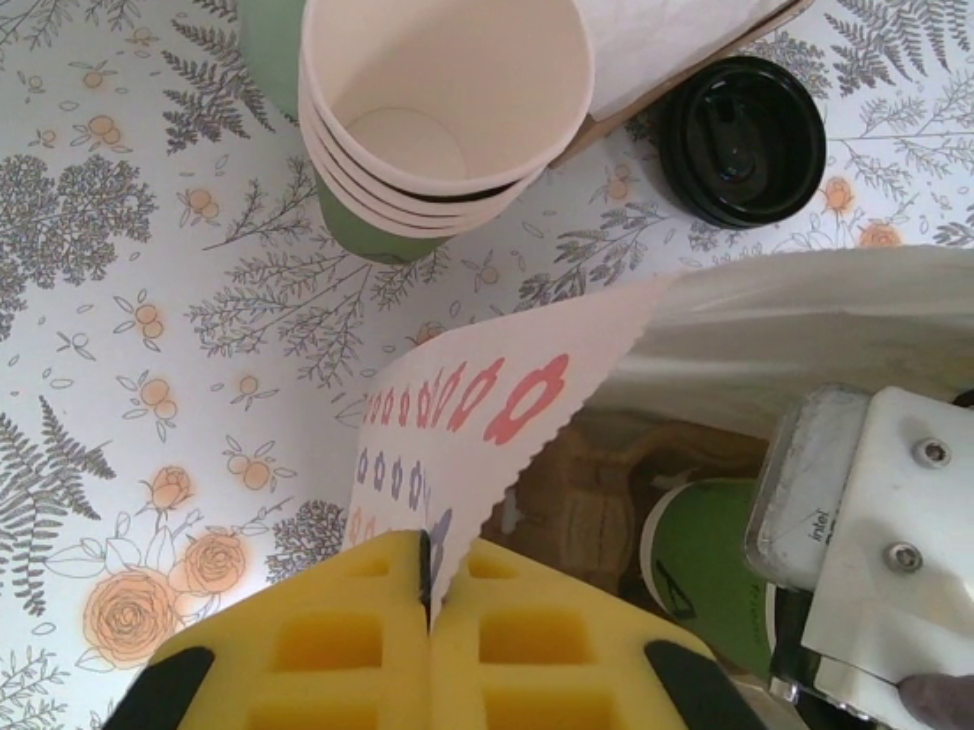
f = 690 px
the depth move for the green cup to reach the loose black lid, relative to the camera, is farther
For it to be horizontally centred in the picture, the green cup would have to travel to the left.
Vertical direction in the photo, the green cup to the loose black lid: up.
